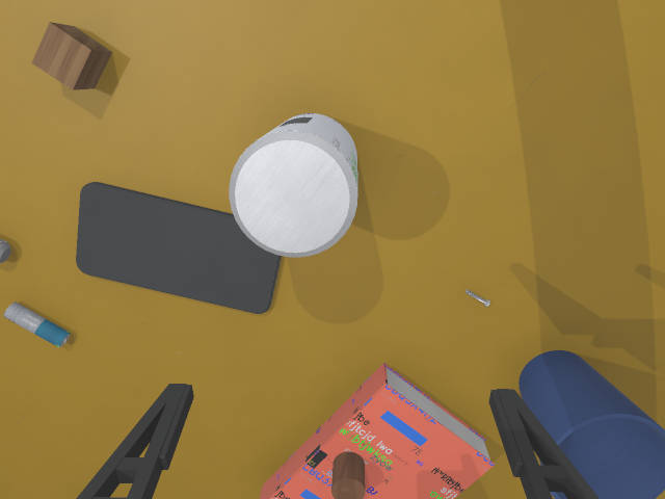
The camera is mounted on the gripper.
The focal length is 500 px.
Say which is nearer to the lens: the can seen at (296, 186) or the book seen at (389, 445). The can is in front.
Give an estimate of the distance between the bolt seen at (478, 297) and the phone seen at (173, 248). Answer in mm. My estimate is 240mm.
600mm: is the cube seen at (71, 56) farther than that from the camera? Yes or no? No.
How far off is the cup seen at (600, 445) from whoever took this picture? Answer in mm. About 383mm from the camera.
What's the camera's distance to the battery seen at (36, 324)? Answer in mm. Approximately 410mm.
How far back from the lens is the cylinder seen at (348, 476)? Answer in mm. About 390mm from the camera.
How big is the depth gap between the bolt seen at (478, 297) and the spot at (469, 30)? Answer in mm. The bolt seen at (478, 297) sits 59mm further back.
